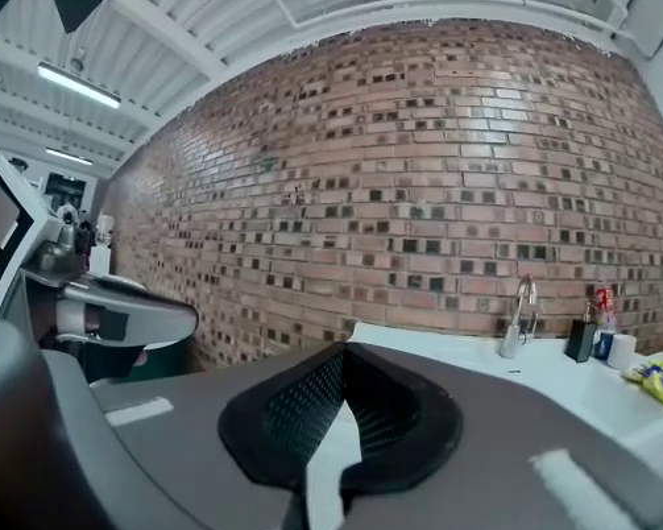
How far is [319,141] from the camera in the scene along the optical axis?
79.8 cm

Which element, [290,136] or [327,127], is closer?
[327,127]

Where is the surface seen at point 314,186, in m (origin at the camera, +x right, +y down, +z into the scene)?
(-0.075, -0.330, 0.798)

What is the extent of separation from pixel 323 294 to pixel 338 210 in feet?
1.092

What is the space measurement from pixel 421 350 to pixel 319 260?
1.572 ft

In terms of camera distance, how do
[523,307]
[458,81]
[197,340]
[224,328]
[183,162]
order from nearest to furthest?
[523,307]
[458,81]
[224,328]
[197,340]
[183,162]

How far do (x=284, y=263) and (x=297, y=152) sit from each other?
52.1 cm

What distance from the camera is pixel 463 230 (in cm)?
56.8

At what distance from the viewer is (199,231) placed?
1127mm

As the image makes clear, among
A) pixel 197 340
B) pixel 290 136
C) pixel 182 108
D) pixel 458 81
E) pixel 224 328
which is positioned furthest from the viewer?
pixel 182 108

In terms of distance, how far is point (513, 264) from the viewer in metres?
0.499

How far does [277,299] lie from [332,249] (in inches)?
13.21

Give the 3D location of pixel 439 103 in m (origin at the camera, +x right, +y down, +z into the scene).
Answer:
(0.431, -0.647, 0.583)

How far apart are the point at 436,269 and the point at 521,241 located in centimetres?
30.7

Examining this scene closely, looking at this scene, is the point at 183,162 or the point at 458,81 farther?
the point at 183,162

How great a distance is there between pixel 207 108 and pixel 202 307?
1649 millimetres

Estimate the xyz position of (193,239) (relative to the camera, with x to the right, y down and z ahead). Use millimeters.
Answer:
(-905, -152, 1157)

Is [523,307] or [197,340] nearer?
[523,307]

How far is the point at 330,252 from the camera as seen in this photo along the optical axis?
760 millimetres

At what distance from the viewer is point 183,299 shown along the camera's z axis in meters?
1.184

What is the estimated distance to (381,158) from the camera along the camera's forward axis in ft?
2.241

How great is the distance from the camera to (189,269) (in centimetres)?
116.3

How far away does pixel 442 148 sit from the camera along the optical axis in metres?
0.589
